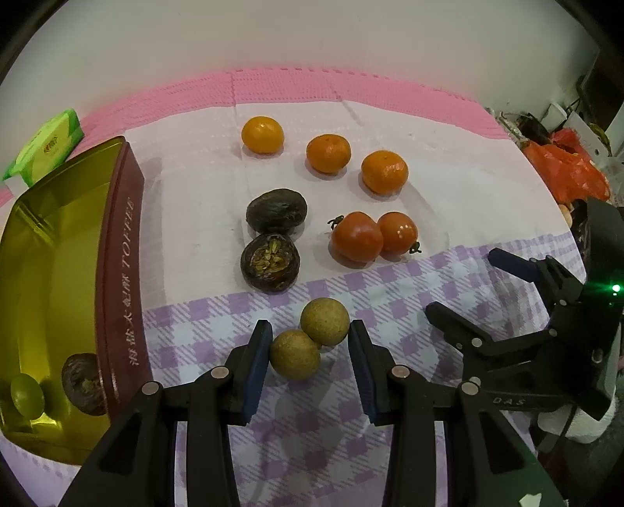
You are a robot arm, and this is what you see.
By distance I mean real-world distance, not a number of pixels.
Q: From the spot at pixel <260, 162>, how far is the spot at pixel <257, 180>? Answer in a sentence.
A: Measured point to point, the spot at pixel <260, 162> and the spot at pixel <257, 180> are 24 millimetres apart.
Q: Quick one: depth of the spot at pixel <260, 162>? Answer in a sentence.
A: Measured from the camera, the spot at pixel <260, 162> is 198 millimetres away.
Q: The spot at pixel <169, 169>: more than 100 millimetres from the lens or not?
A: yes
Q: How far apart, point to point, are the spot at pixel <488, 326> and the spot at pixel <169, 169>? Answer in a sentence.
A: The spot at pixel <169, 169> lies at a distance from the spot at pixel <488, 326> of about 309 millimetres.
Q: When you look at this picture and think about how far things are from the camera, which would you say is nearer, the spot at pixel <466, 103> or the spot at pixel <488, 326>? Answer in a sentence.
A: The nearer to the camera, of the spot at pixel <466, 103> and the spot at pixel <488, 326>, is the spot at pixel <488, 326>.
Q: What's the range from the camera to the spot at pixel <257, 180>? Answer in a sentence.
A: The spot at pixel <257, 180> appears at a camera distance of 188 millimetres.
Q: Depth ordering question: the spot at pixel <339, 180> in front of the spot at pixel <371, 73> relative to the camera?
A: yes
